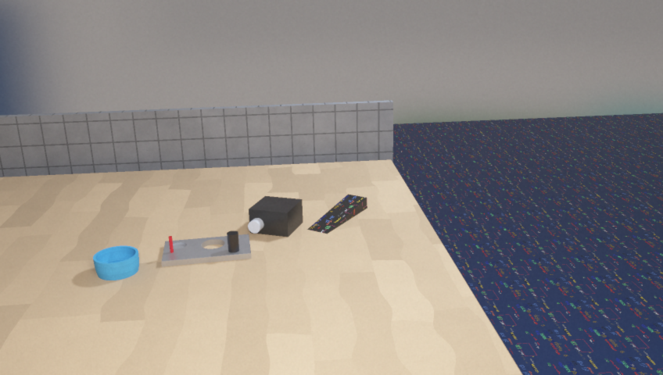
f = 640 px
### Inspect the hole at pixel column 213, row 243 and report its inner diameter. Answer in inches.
1.5 inches

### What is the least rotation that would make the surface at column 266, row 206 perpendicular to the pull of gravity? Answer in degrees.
0 deg

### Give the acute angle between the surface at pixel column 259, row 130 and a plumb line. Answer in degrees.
0 deg

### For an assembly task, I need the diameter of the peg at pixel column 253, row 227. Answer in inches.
0.8 inches

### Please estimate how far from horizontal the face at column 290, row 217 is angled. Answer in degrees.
90 deg

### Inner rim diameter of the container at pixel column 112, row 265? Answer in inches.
2.2 inches

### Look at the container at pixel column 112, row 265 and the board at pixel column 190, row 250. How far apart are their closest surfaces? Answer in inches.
1.3 inches

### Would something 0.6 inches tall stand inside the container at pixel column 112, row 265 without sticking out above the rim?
yes

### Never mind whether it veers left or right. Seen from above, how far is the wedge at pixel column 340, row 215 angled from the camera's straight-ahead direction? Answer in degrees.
32 deg

